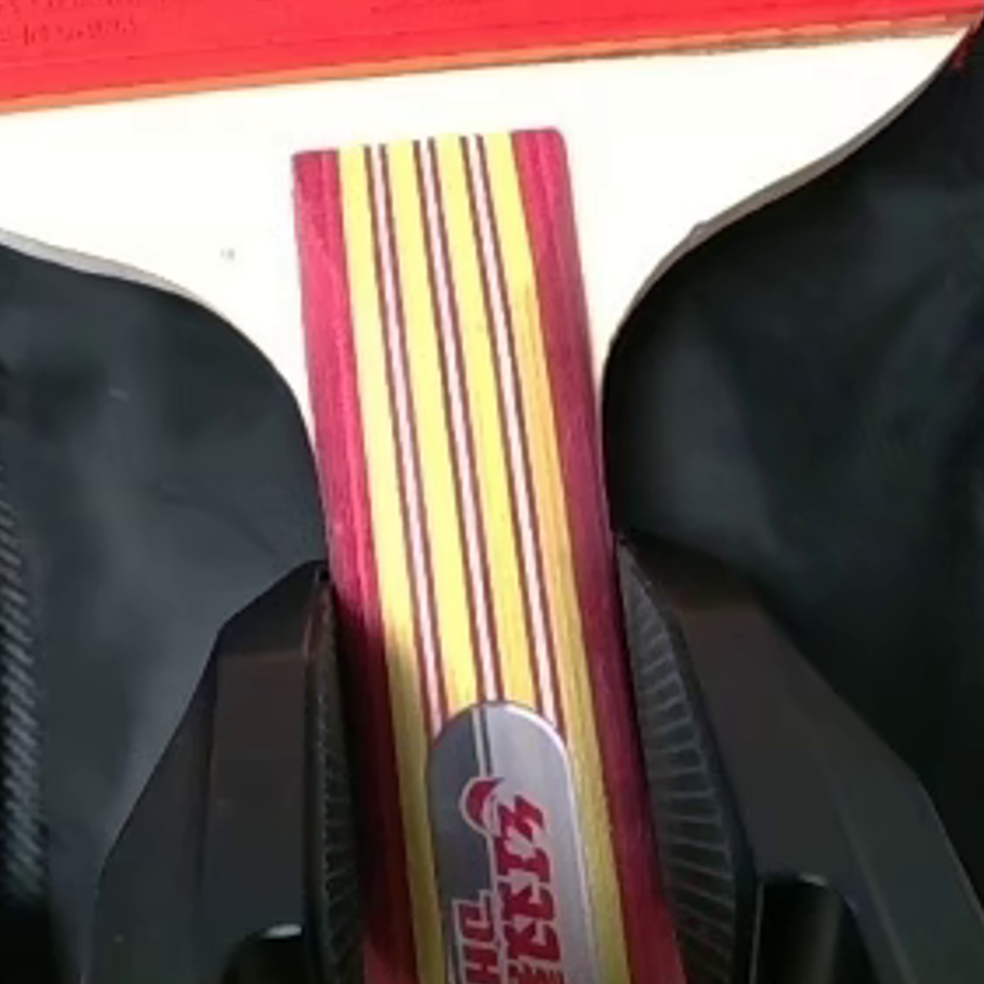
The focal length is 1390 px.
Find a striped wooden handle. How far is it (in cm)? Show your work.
Pixel: (453, 492)
Edge pixels: (358, 636), (614, 598)
Apparent size = sqrt((614 - 358)**2 + (636 - 598)**2) = 259 px
Real size ~ 2.4 cm
Depth = focal length * real size / apparent size = 1390 * 2.4 / 259 = 12.9 cm
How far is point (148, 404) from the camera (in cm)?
14.6
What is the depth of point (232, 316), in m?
0.14
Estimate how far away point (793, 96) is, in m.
0.14
